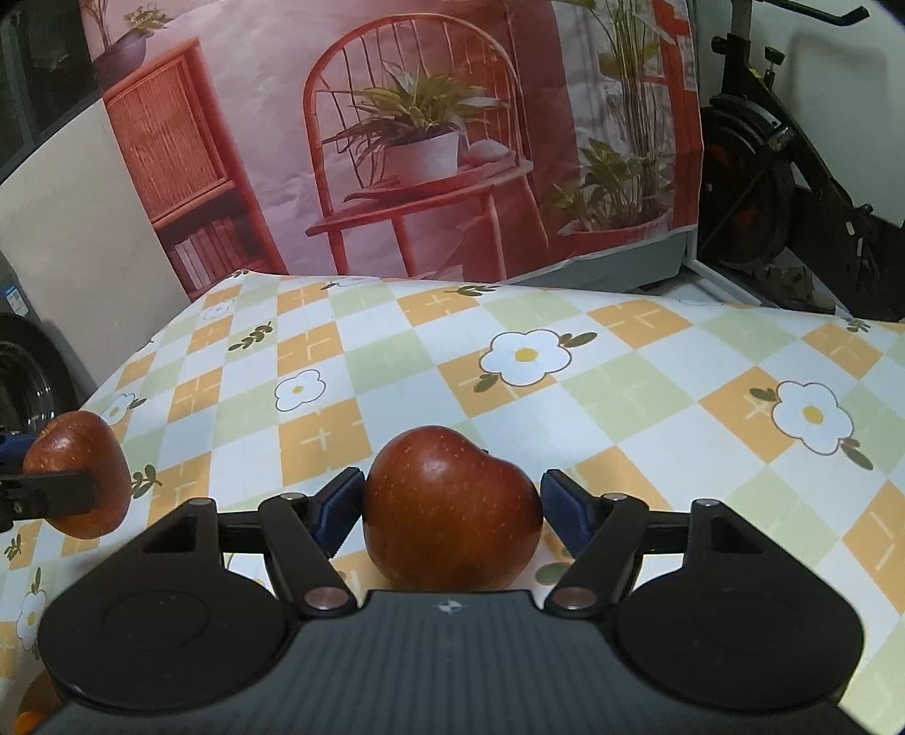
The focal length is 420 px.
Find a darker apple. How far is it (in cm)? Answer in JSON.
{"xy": [450, 506], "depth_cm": 11.5}
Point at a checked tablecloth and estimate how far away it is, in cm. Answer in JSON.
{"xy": [623, 396], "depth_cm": 21.6}
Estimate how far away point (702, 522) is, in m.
0.074
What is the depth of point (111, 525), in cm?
13.9
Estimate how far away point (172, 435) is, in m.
0.279
